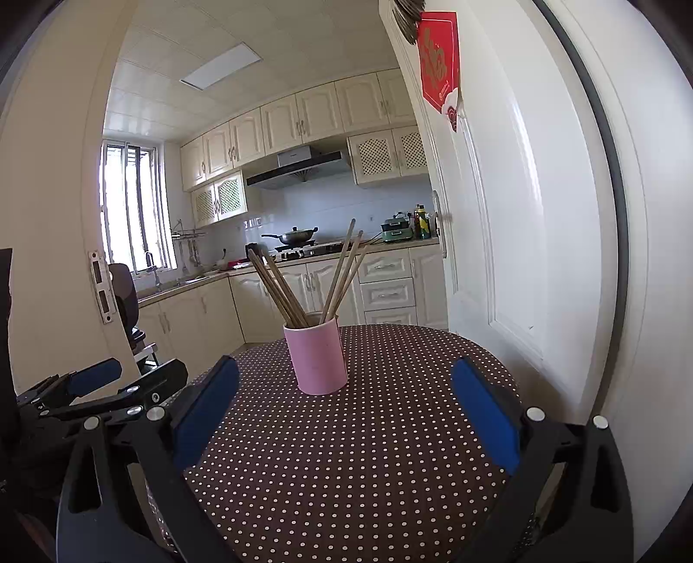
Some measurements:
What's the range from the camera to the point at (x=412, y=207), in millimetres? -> 2270
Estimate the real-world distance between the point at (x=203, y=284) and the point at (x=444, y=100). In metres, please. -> 2.032
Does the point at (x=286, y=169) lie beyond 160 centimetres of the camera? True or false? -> True
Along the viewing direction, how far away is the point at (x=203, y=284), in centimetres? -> 193.7
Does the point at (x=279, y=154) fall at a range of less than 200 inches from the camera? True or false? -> True
